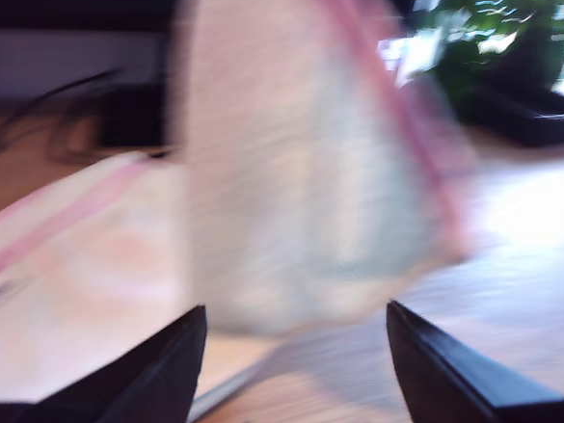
<question>Which one is deeper in the image, the surface at (64, 165) or the surface at (516, 385)?</question>
<answer>surface at (64, 165)</answer>
<question>Which one is deeper in the image, the surface at (100, 174) or the surface at (50, 82)?</question>
<answer>surface at (50, 82)</answer>
<question>Which one is deeper in the image, the surface at (255, 378) or the surface at (52, 249)?</question>
<answer>surface at (52, 249)</answer>
<question>Say the depth of the surface at (502, 248). Answer in metres.</question>
<answer>0.375</answer>
